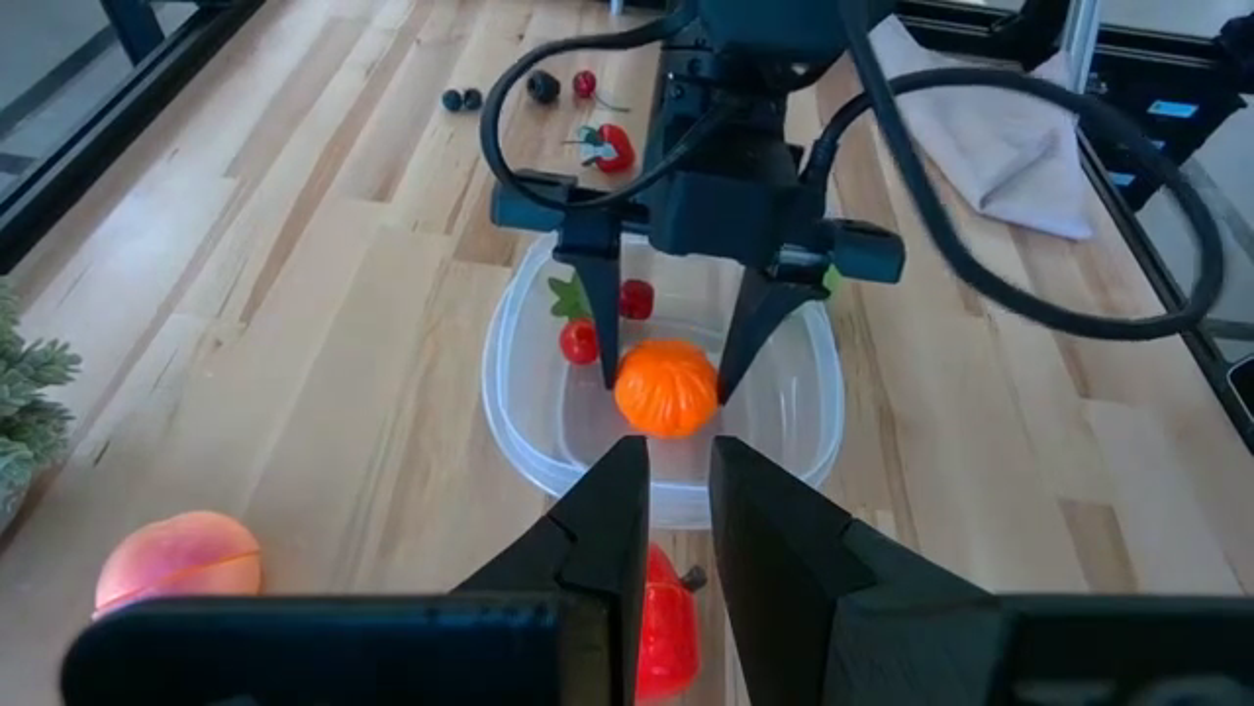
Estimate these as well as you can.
**Set the gripper width for the orange pumpkin-shaped fruit at (667, 385): how wide is it? Use a full sentence.**
The breadth of the orange pumpkin-shaped fruit at (667, 385) is about 5.0 cm.

**How far is the orange pumpkin-shaped fruit at (667, 385) located from the peach at (177, 561)? Reply in plain English.**
Straight-line distance, the orange pumpkin-shaped fruit at (667, 385) to the peach at (177, 561): 21.2 cm.

